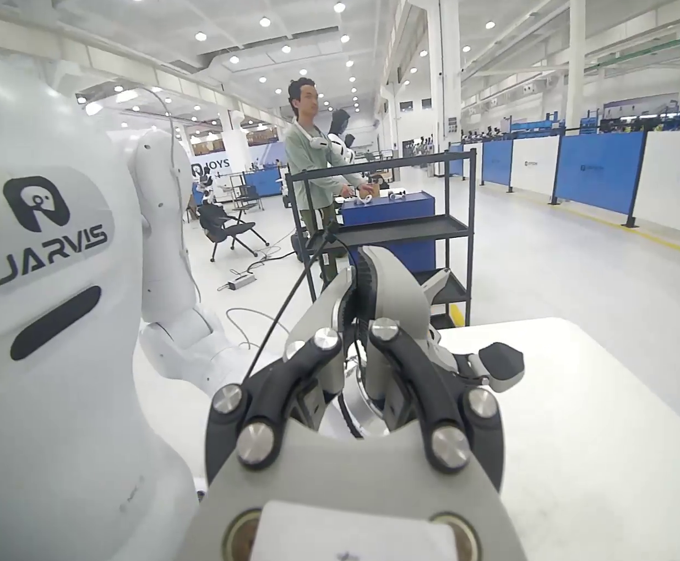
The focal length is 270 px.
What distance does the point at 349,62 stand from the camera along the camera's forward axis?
19.542ft

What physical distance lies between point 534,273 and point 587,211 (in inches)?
92.75

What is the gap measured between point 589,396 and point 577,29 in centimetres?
543.2

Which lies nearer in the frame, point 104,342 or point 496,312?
point 104,342

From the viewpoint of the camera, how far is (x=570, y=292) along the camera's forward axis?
199.0cm

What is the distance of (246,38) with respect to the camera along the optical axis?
4.614 metres

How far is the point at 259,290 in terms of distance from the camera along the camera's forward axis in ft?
8.736

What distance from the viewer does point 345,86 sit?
627.2cm

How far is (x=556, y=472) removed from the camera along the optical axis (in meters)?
0.379

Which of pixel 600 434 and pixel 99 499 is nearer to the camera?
pixel 99 499

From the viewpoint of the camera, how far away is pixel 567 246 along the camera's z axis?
8.840 ft

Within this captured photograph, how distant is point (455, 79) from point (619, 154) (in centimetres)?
289.9

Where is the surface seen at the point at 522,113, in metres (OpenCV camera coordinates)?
(4.067, -3.688, 5.222)

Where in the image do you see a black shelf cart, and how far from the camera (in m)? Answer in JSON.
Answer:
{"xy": [430, 223], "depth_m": 1.314}

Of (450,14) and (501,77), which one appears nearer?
(450,14)

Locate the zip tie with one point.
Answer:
[283,308]

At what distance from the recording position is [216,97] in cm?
590.5

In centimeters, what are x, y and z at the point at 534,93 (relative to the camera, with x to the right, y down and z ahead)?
(410.8, -391.8, 484.4)

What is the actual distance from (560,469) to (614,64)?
684.6cm
